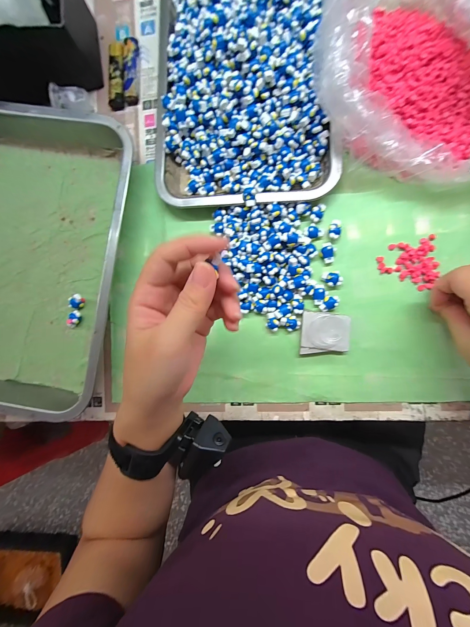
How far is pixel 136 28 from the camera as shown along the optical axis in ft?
1.06

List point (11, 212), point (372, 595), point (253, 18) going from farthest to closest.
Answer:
point (11, 212)
point (253, 18)
point (372, 595)

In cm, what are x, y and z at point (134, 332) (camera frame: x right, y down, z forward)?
(-6.6, 1.2, 16.1)

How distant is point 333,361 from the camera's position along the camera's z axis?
0.27 m

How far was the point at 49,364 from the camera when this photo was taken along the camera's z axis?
1.076 feet

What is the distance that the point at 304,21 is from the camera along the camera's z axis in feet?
0.88

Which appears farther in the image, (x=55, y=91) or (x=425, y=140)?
(x=55, y=91)

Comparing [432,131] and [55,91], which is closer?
[432,131]

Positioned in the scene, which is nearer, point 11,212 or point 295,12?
point 295,12

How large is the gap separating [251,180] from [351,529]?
31.9 cm

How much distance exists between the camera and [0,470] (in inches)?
30.34

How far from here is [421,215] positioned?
0.27 m

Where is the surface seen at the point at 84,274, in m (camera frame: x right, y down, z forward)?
(-0.197, -0.051, 0.320)

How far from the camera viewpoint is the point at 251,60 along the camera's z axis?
0.846 ft

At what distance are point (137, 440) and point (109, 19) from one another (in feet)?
1.71

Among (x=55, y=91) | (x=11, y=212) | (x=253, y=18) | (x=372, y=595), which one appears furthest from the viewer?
(x=11, y=212)

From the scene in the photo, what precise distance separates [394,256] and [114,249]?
0.31 meters

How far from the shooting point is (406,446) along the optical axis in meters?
0.39

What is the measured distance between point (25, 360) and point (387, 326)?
456mm

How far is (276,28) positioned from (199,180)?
17.1cm

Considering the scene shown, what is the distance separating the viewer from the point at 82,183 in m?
0.32

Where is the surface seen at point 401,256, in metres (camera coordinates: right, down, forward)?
(0.181, -0.062, 0.268)

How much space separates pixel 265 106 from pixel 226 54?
2.53 inches
